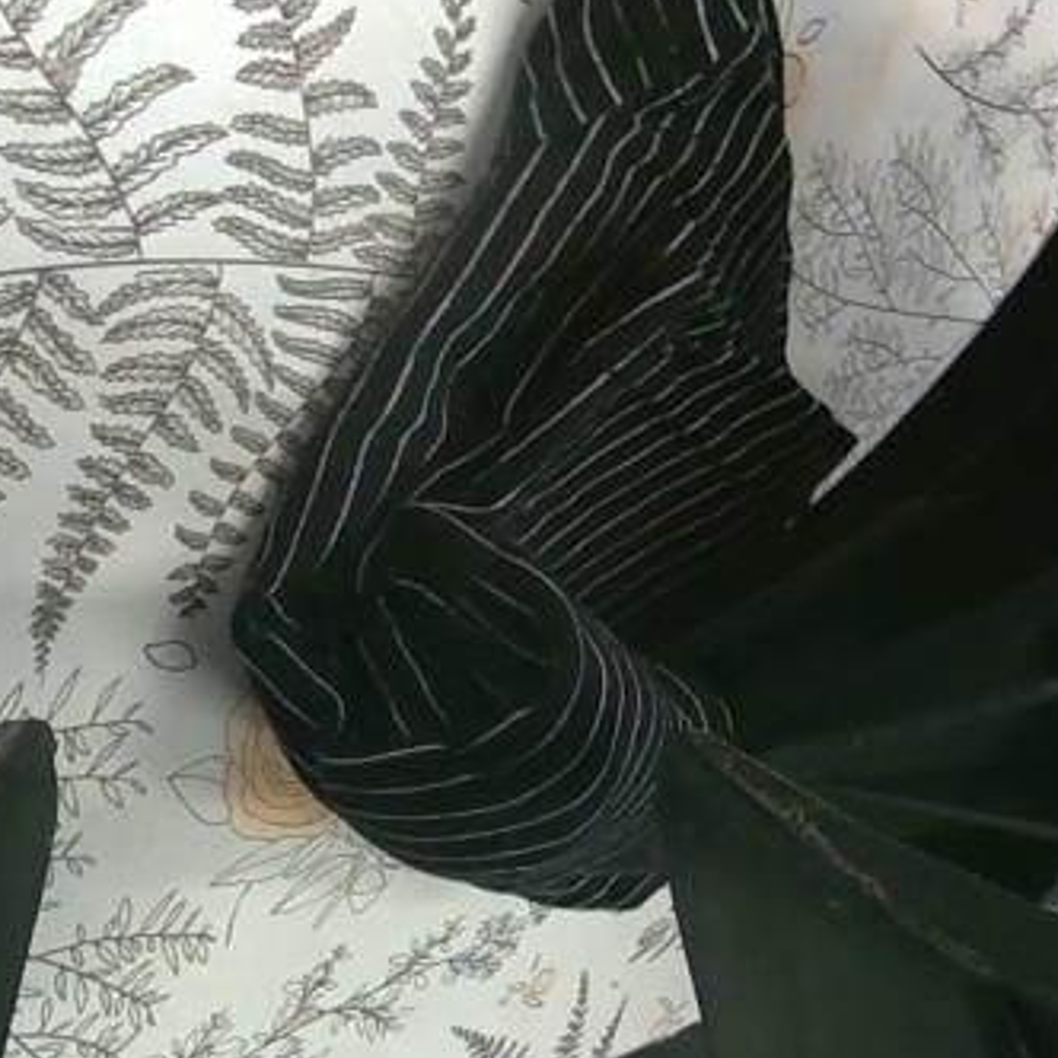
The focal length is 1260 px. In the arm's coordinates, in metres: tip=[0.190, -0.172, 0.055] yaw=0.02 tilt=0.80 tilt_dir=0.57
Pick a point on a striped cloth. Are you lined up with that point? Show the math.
Striped cloth: at (575, 431)
Spot straight below the gripper: (171, 633)
Offset right in the picture ≈ 0.057 m
Offset up in the picture ≈ 0.022 m
Picture right, in the arm's axes = (cos(yaw), sin(yaw)) = (cos(0.02), sin(0.02)) = (1.000, 0.020)
Picture up, in the arm's axes = (-sin(yaw), cos(yaw)) = (-0.020, 1.000)
Move = offset right × picture right + offset up × picture up = 0.057 × (1.000, 0.020) + 0.022 × (-0.020, 1.000) = (0.057, 0.023) m
New position = tip + move = (0.190, -0.172) + (0.057, 0.023) = (0.247, -0.149) m
Length of the move = √(0.057² + 0.023²) = 0.061 m
Lined up (within 0.02 m)? 0.061 ≥ 0.02, so no
